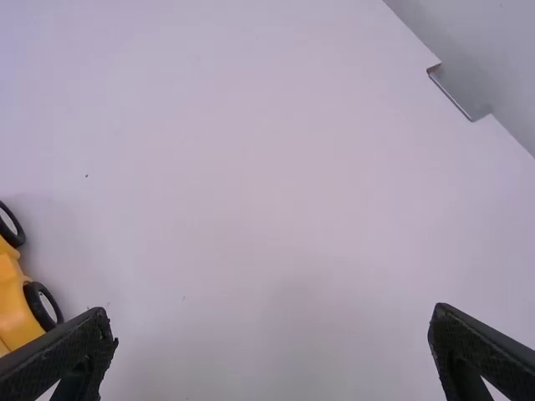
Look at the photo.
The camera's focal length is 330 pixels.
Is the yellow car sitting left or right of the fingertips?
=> Left.
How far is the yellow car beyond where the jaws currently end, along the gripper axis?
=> 27mm from the fingertips.
